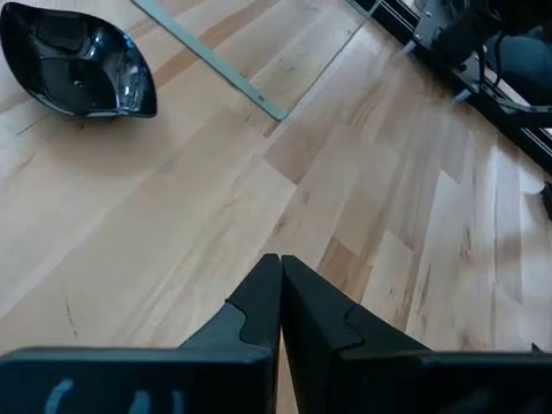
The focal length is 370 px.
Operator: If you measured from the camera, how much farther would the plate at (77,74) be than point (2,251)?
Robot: Depth difference is 64 mm.
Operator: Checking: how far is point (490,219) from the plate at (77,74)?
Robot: Close to 441 mm.
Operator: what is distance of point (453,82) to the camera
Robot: Looks like 557 mm.
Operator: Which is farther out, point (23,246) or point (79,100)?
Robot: It's point (79,100).
